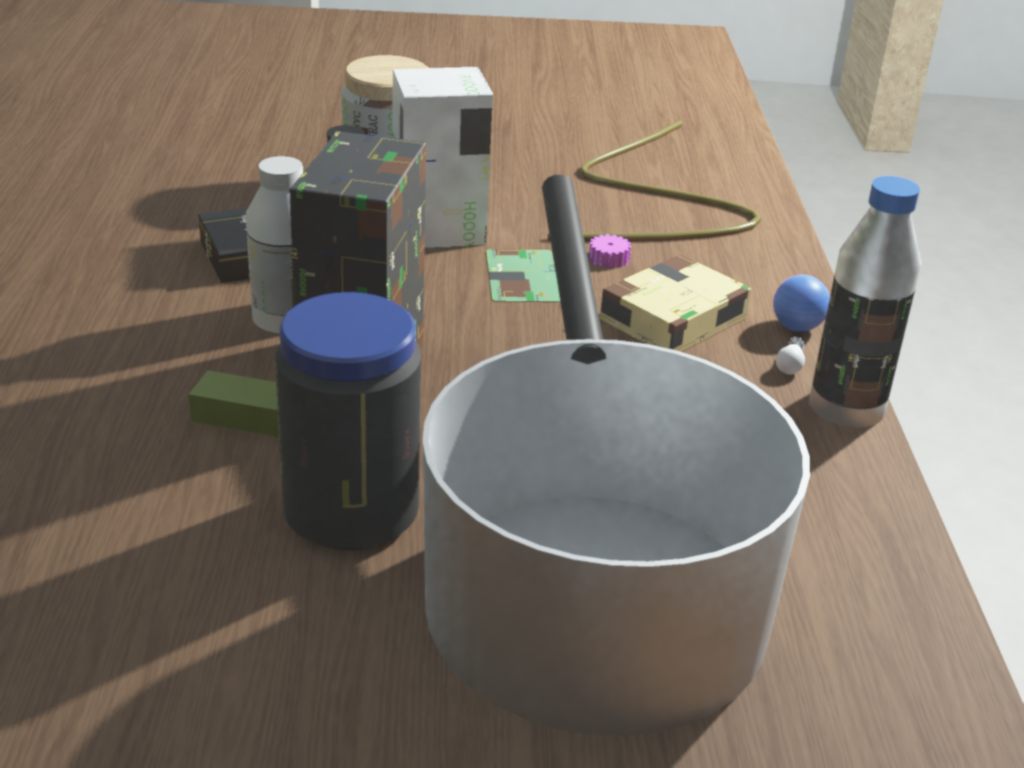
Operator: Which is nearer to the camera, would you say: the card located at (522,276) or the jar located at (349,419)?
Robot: the jar
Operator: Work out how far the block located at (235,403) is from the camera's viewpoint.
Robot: 34.6 inches
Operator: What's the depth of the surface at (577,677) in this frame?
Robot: 26.0 inches
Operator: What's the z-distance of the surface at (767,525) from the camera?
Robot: 29.8 inches
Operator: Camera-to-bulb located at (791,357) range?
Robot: 38.1 inches
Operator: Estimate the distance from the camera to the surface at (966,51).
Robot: 152.2 inches
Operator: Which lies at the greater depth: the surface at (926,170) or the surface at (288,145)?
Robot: the surface at (926,170)
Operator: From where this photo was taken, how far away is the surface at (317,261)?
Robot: 33.9 inches
